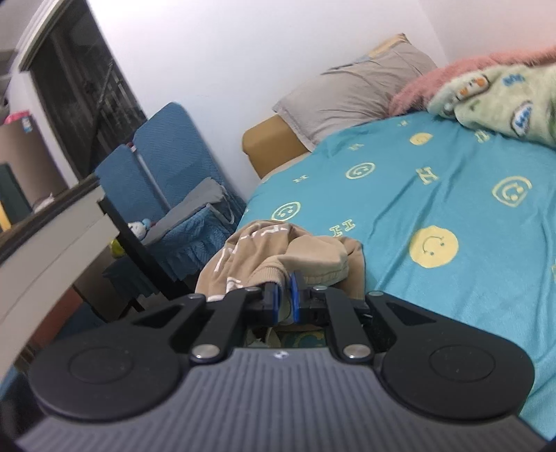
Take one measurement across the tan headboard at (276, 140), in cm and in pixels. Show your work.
Actual size ≈ 22.2 cm
Edge pixels: (248, 157), (293, 131)
Size in the image = √((293 − 248)² + (157 − 131)²) = 52 px
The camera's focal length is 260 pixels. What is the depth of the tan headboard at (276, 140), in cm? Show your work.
Distance from the camera = focal length × actual size ÷ size in the image = 260 × 22.2 ÷ 52 = 111.0 cm
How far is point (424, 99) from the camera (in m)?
0.667
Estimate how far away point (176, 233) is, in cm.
96.2
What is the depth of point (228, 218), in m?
1.052
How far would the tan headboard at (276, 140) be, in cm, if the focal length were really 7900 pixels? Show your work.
Distance from the camera = focal length × actual size ÷ size in the image = 7900 × 22.2 ÷ 52 = 3372.7 cm
